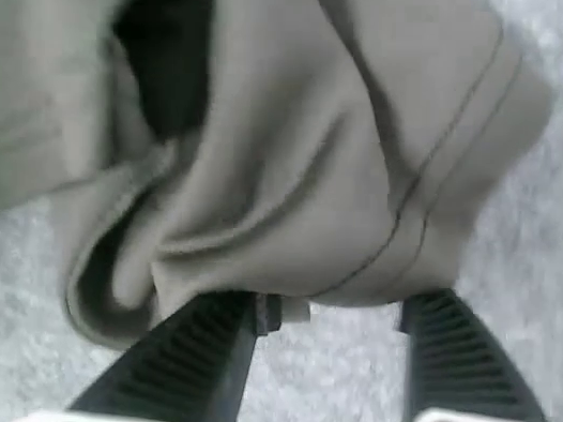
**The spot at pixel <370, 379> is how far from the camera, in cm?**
16.7

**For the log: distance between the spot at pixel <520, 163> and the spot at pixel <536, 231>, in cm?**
2.3

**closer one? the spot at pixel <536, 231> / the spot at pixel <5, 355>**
spot at pixel <536, 231>

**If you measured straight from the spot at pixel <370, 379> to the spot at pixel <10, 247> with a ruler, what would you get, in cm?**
12.4

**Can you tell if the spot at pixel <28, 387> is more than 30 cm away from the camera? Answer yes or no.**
no

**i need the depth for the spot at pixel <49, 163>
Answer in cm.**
14.0

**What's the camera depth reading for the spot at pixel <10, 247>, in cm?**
15.5

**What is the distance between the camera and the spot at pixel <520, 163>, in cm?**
13.8

